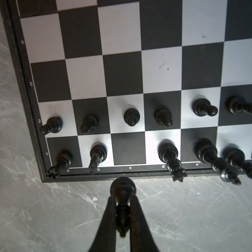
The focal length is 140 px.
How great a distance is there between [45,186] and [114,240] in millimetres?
163

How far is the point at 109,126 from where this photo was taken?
0.146 m

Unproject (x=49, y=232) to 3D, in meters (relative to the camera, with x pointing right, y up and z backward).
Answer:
(-0.115, -0.149, -0.213)

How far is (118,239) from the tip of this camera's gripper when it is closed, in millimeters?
158

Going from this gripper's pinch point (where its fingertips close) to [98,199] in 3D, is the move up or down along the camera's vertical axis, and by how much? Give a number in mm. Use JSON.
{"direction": "down", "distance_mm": 44}

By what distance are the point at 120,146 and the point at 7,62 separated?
15.4cm

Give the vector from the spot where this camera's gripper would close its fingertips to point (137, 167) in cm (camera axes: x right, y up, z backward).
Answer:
(1.5, 0.7, -6.2)

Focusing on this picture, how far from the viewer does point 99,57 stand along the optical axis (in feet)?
0.426

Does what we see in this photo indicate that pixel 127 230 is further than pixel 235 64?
No

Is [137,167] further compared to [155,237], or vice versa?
[155,237]

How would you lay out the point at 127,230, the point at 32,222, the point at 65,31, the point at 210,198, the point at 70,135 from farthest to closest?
the point at 32,222 → the point at 210,198 → the point at 70,135 → the point at 65,31 → the point at 127,230

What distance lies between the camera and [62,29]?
0.411ft

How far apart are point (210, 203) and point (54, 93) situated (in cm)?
22.7

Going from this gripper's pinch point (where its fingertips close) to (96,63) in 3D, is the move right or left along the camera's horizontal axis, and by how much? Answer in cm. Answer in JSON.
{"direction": "left", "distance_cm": 2.6}

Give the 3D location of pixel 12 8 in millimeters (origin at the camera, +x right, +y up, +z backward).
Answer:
(-102, 98, -123)

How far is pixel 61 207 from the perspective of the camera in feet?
0.655

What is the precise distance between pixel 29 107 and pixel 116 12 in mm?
119

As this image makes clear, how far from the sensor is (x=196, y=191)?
0.185 m

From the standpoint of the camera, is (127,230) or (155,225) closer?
(127,230)

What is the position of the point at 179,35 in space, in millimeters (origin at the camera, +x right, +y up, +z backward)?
(47, 74, -123)

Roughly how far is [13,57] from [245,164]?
0.233 meters

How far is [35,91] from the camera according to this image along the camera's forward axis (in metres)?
0.140

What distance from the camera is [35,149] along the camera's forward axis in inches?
6.08

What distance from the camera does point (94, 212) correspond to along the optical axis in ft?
0.656

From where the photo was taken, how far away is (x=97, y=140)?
15.0cm

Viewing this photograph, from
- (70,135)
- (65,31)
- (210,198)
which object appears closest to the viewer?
(65,31)

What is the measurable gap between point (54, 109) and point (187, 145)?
0.466 feet
